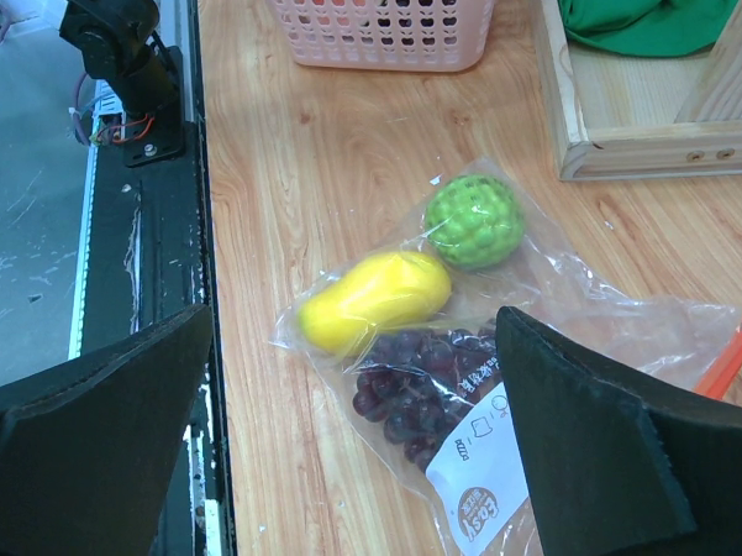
> Cropping slivers off the image's lower edge, which object is lost sooner, the yellow oval fruit near 393,289 or the white label near 478,478?
the white label
> Which side of the gripper, from the camera's view, would a correct description put the white label near 478,478 on, left or right?
right
> Suppose the white label near 478,478 were carried across to the other side of the gripper. Would the gripper then be to the right of it, as the camera sees it?
yes
